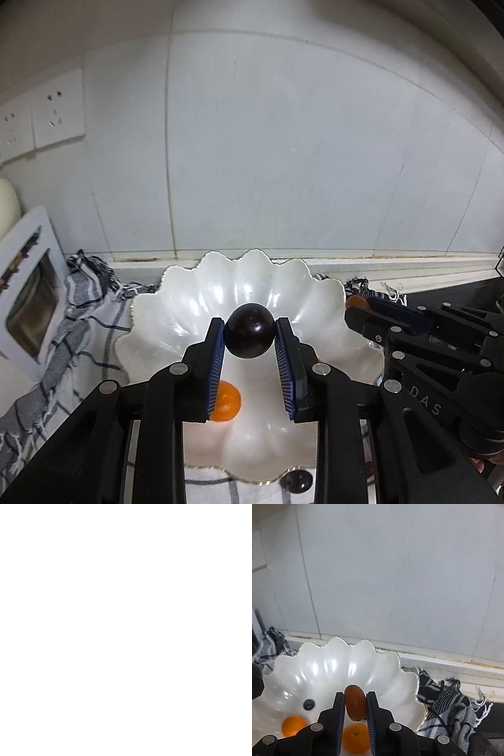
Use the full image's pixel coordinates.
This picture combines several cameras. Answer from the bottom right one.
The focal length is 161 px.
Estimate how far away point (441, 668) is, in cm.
29.1
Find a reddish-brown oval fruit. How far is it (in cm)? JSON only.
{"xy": [355, 704], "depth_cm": 11.5}
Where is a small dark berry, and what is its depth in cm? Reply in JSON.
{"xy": [309, 704], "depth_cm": 26.8}
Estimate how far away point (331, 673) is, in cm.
31.8
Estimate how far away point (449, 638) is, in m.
0.261
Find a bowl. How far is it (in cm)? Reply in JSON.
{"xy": [321, 667], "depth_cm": 31.8}
